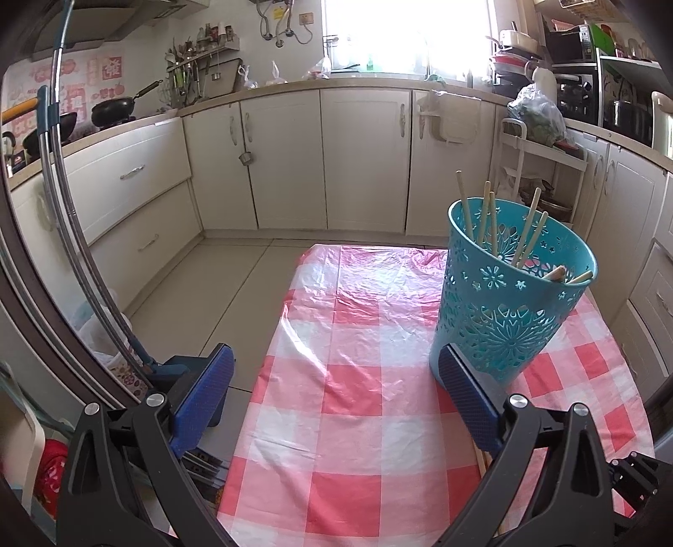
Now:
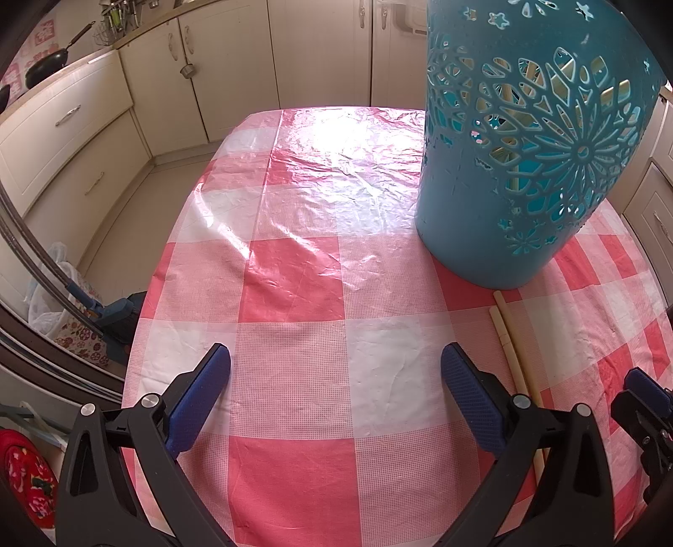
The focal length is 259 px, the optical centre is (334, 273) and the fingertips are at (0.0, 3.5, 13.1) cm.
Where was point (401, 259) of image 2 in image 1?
[416, 383]
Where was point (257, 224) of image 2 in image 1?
[331, 353]
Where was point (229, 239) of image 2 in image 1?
[313, 361]
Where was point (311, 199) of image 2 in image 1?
[365, 338]
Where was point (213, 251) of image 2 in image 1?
[303, 367]
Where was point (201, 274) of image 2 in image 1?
[295, 381]
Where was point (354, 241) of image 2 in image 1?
[390, 370]
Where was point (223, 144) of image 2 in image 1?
[297, 274]
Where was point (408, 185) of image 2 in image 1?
[428, 329]
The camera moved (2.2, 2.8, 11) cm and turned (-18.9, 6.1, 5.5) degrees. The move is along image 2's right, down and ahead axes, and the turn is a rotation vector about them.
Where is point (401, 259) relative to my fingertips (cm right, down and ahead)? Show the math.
In image 1: (416, 383)
Lens distortion: too large to triangulate
Estimated depth ~ 14.6 cm
Right of the camera = (x - centre x) * depth / focal length = (401 - 334) * 14.6 / 259 = 3.8 cm
Down from the camera = (y - centre y) * depth / focal length = (259 - 273) * 14.6 / 259 = -0.8 cm
From the fingertips = (right, down, depth) - fingertips = (3.8, -0.8, 14.6) - (0.0, 3.5, 13.1) = (3.8, -4.3, 1.5) cm
Would closing now pinch that exact spot? no
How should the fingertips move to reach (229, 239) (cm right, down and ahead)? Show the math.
In image 1: (313, 361)
Lens distortion: too large to triangulate
Estimated depth ~ 15.4 cm
Right of the camera ~ -6.6 cm
Down from the camera ~ -2.2 cm
From the fingertips = (right, down, depth) - fingertips = (-6.6, -2.2, 15.4) - (0.0, 3.5, 13.1) = (-6.6, -5.7, 2.3) cm
Would closing now pinch that exact spot? no
